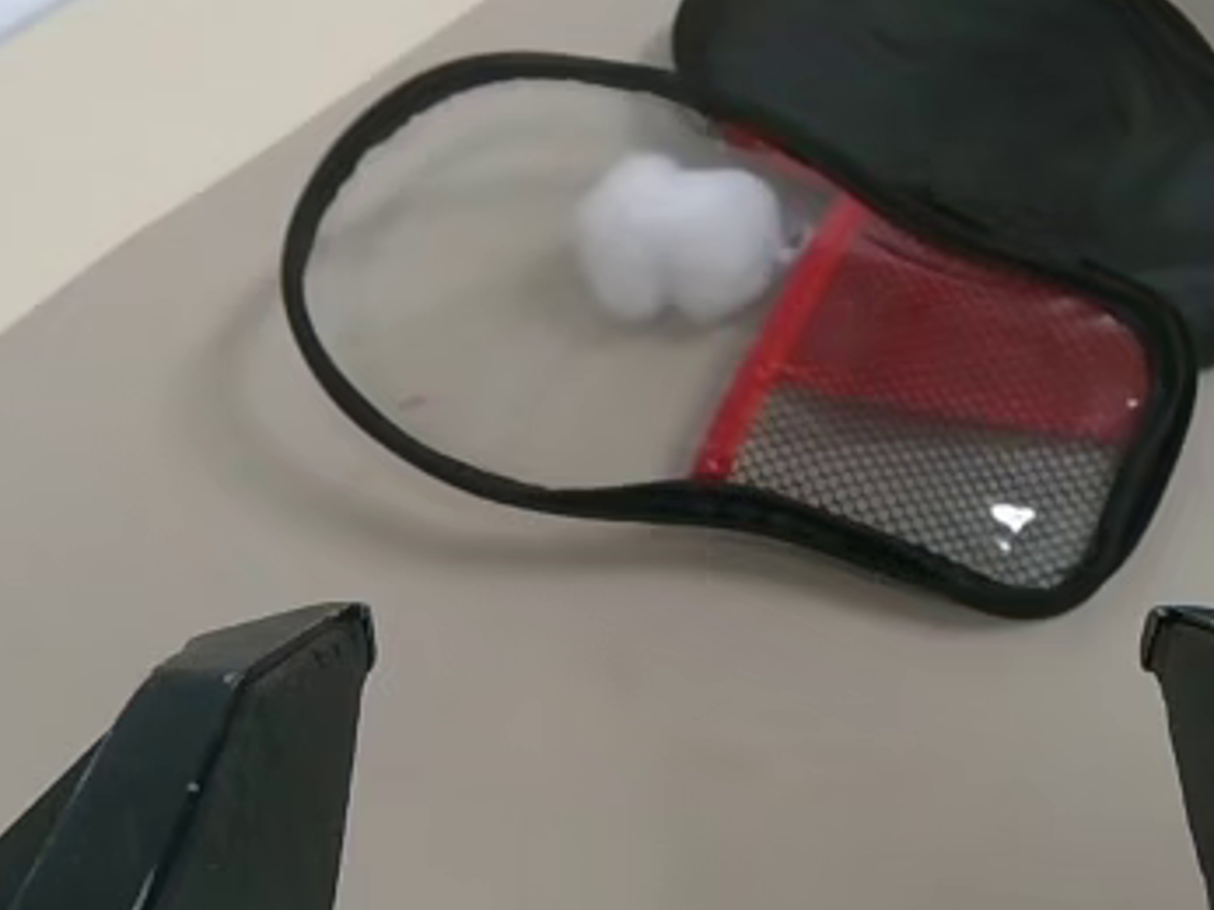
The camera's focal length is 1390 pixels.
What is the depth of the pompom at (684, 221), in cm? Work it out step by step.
True size ≈ 4.2 cm
Endpoints: (680, 312), (687, 169)
Size in the image = sqrt((687 - 680)^2 + (312 - 169)^2) = 143 px
Depth = focal length * true size / size in the image = 1390 * 4.2 / 143 = 40.8 cm
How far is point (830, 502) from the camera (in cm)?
36.6
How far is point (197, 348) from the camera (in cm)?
44.0
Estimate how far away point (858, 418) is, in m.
0.379
